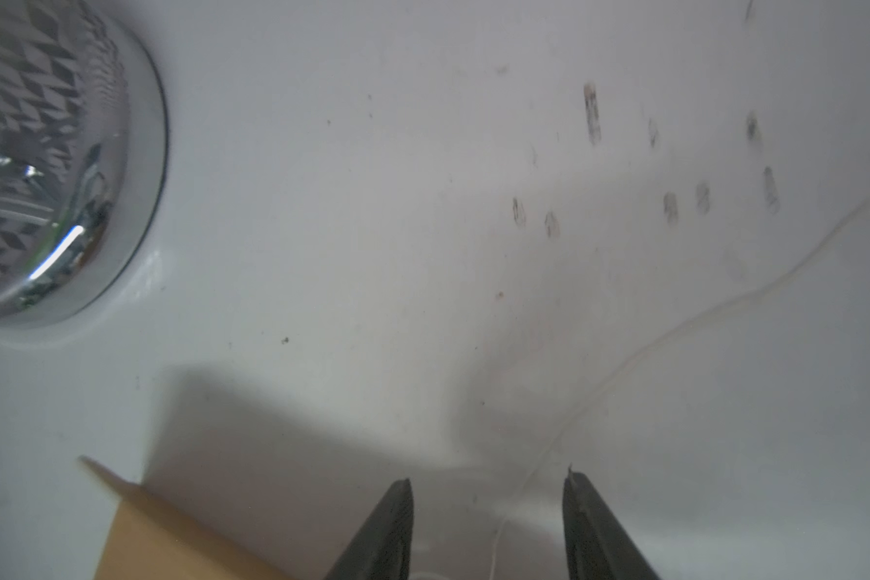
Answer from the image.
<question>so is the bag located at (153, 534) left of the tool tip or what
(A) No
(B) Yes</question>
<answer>B</answer>
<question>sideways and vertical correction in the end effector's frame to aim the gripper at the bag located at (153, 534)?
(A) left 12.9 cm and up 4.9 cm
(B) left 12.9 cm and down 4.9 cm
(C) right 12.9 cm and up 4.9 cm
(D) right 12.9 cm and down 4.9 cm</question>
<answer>B</answer>
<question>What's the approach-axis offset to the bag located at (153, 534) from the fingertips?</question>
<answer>1.6 cm</answer>
